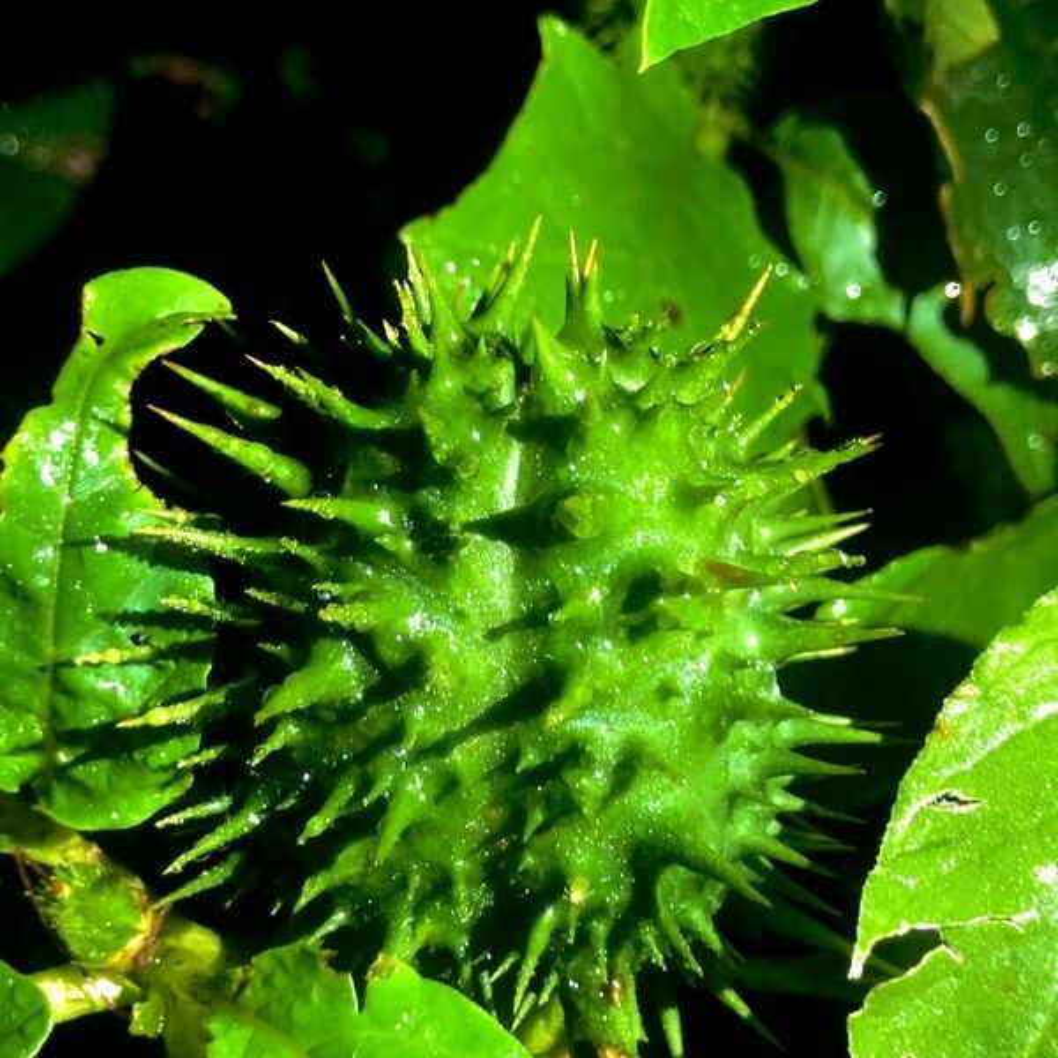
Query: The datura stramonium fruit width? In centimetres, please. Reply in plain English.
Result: The physical width of the datura stramonium fruit comes out to 4.6 cm.
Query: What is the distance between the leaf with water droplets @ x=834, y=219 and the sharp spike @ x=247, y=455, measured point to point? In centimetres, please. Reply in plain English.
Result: The straight-line distance between the leaf with water droplets @ x=834, y=219 and the sharp spike @ x=247, y=455 is 5.9 cm.
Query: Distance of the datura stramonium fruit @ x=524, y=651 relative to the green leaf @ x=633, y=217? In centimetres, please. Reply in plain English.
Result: distance from the green leaf @ x=633, y=217 to the datura stramonium fruit @ x=524, y=651 is roughly 4.9 cm
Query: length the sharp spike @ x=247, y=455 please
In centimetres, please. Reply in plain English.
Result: The maximum extent of the sharp spike @ x=247, y=455 is roughly 1.1 cm.
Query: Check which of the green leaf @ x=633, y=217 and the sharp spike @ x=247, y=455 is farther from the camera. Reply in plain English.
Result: Of the green leaf @ x=633, y=217 and the sharp spike @ x=247, y=455, the more distant from the viewpoint is the green leaf.
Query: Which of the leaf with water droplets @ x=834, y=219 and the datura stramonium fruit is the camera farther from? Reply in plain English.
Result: Of the leaf with water droplets @ x=834, y=219 and the datura stramonium fruit, the one farther from the camera is the leaf with water droplets.
